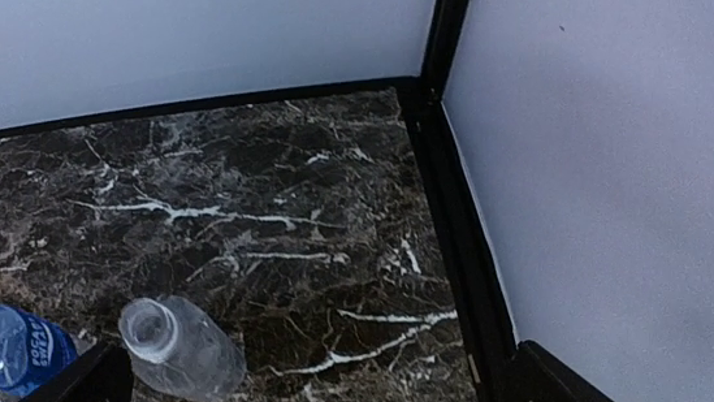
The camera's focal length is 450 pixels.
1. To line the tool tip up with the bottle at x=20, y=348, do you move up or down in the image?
down
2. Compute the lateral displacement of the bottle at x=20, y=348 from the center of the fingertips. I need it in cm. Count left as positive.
19.5
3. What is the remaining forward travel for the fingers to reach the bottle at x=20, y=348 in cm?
8.4
